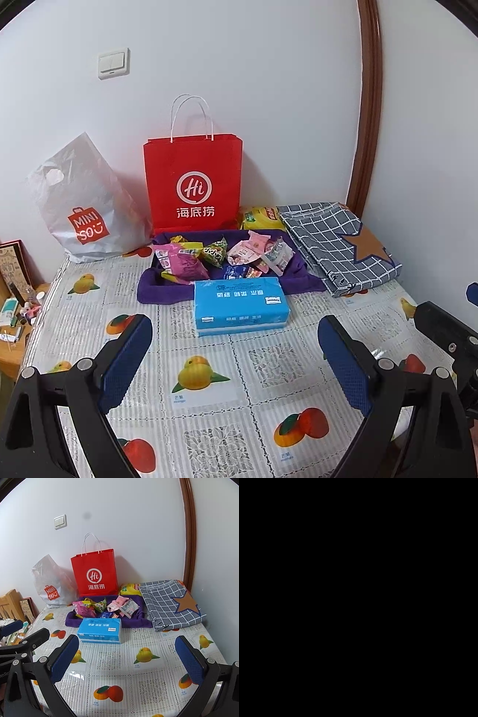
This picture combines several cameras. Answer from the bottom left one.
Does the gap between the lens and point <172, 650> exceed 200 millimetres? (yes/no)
yes
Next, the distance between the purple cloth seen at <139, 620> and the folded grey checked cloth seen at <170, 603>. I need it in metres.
0.212 metres
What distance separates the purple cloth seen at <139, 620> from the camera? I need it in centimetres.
43.5 centimetres
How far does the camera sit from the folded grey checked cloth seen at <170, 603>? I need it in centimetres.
52.8 centimetres
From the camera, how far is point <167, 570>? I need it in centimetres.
68.5 centimetres
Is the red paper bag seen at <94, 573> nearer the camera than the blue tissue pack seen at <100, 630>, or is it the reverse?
the blue tissue pack
